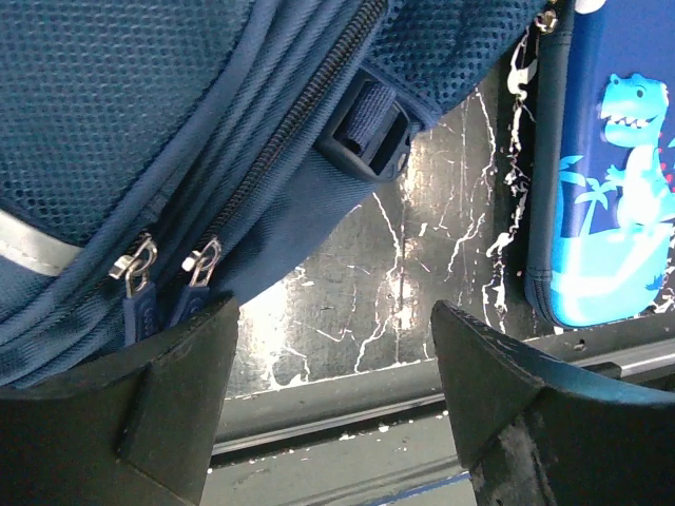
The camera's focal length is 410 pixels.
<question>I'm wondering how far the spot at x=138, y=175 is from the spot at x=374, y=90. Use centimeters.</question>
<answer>7.8</answer>
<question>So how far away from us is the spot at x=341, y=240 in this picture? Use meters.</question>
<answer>0.234</answer>
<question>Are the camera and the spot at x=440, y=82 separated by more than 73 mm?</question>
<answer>Yep.</answer>
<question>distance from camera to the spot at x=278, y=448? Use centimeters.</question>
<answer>25.4</answer>
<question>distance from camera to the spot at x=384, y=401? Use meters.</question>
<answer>0.278</answer>
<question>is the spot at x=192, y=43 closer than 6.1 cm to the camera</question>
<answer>Nope.</answer>
